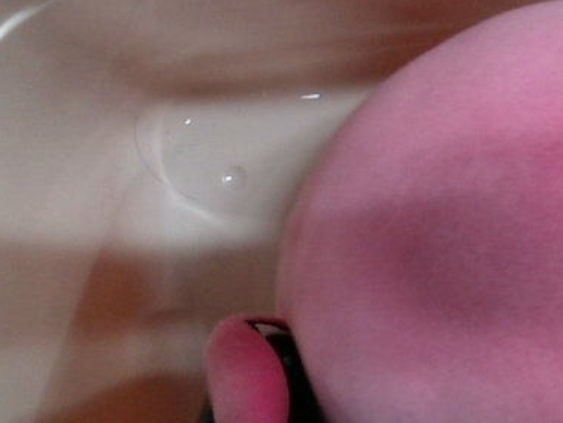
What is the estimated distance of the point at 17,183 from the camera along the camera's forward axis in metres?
0.173

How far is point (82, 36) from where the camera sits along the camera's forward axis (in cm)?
15.7

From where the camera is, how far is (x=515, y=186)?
11.5 centimetres

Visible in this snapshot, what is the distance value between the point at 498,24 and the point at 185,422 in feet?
0.595

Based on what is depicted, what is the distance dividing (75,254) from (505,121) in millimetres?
148

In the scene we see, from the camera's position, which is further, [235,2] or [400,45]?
[400,45]

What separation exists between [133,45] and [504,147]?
0.108 m

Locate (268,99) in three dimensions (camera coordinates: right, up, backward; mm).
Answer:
(-5, 42, -215)

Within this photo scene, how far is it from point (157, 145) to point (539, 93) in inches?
5.83

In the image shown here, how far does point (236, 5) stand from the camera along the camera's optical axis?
0.479 feet

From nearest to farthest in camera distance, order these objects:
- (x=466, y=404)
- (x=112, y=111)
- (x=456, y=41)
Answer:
(x=466, y=404) < (x=456, y=41) < (x=112, y=111)

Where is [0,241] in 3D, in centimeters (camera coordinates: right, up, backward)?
(-8.1, -0.9, -16.9)

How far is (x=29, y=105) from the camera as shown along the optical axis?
167 mm

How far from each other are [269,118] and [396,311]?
0.115 m

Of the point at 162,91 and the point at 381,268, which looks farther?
the point at 162,91

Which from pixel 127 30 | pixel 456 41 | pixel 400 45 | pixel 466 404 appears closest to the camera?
pixel 466 404

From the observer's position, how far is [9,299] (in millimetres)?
174

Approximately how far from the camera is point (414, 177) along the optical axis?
124 mm

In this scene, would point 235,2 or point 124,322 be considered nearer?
point 235,2

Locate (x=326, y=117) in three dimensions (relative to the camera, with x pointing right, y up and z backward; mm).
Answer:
(17, 35, -212)

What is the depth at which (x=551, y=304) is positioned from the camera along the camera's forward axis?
4.27 inches

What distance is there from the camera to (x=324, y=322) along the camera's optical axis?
128 mm

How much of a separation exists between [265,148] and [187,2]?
3.29 inches
